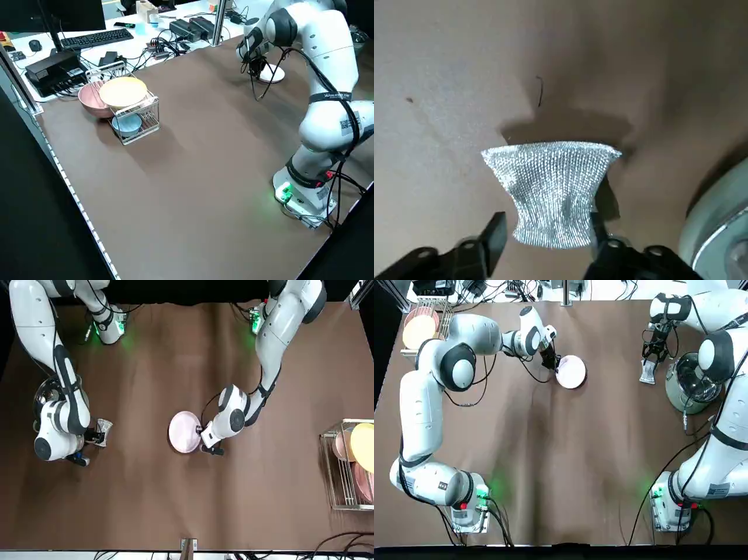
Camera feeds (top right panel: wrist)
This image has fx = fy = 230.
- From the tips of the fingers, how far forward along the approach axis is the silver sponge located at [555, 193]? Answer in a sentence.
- In the gripper's forward direction, the gap from the tips to the silver sponge located at [555, 193] measures 0.4 inches.
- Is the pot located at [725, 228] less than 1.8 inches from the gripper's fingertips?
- No
